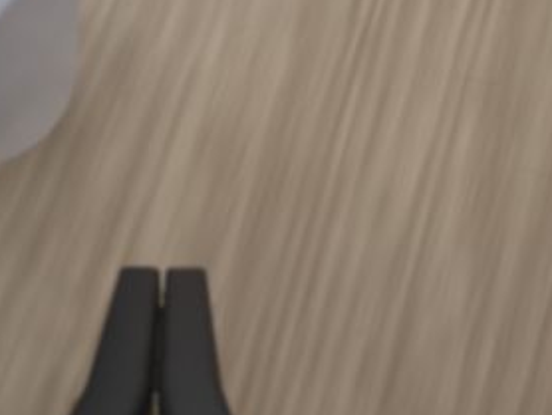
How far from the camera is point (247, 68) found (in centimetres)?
16.2

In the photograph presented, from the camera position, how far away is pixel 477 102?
0.183m

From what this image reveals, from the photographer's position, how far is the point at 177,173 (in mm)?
156

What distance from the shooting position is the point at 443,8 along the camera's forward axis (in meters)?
0.180

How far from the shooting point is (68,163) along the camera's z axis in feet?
0.481

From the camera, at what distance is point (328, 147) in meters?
0.169

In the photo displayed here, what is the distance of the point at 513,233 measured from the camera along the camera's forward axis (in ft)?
0.608
